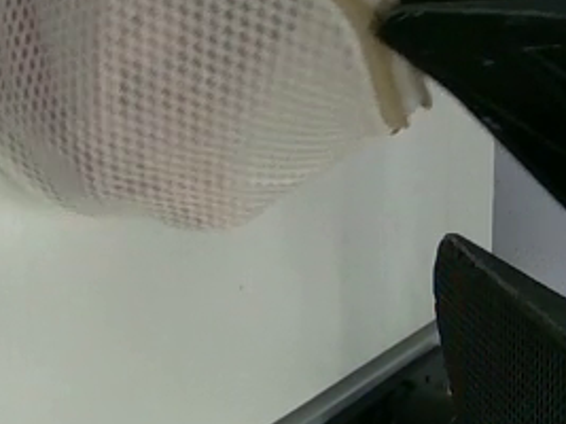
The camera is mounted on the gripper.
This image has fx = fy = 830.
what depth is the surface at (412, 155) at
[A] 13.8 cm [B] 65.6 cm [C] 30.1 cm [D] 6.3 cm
B
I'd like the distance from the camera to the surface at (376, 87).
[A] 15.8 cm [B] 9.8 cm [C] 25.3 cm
C
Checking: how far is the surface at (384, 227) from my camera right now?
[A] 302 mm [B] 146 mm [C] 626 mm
C
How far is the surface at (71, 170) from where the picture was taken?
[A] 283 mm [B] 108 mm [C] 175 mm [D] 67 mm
A
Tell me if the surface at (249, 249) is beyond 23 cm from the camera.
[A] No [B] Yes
B
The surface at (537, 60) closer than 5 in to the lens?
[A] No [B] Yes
A
